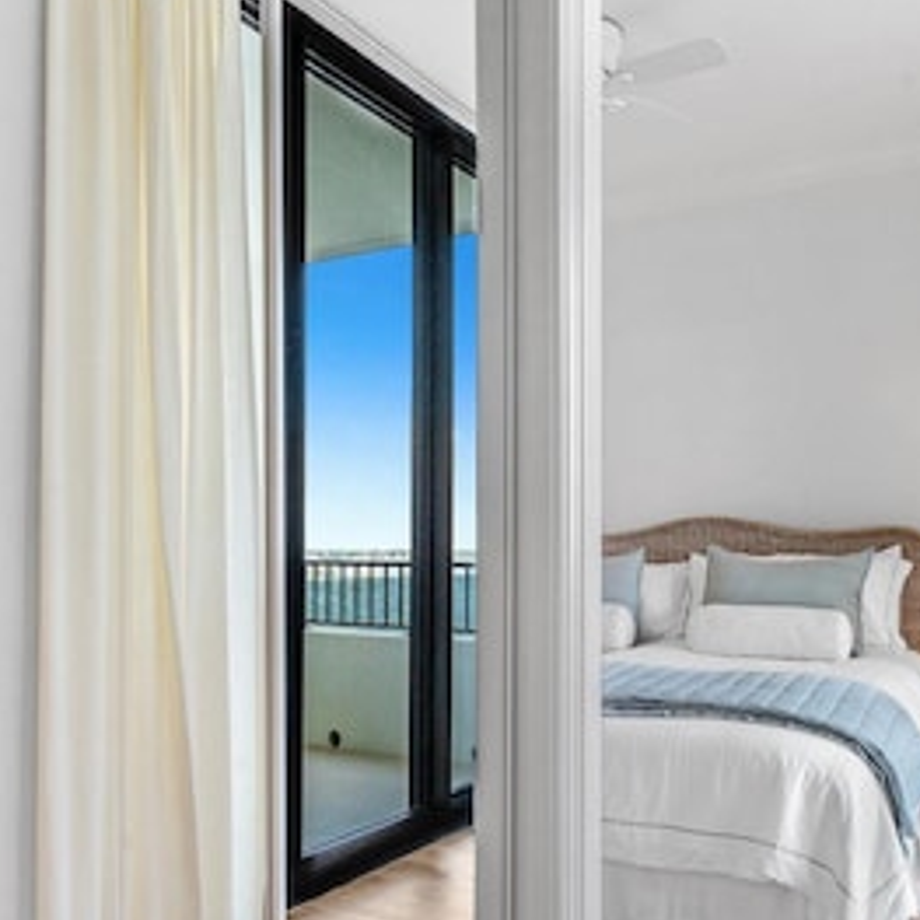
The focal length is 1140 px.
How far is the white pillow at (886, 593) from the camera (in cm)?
427.7
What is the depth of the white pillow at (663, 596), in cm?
469.9
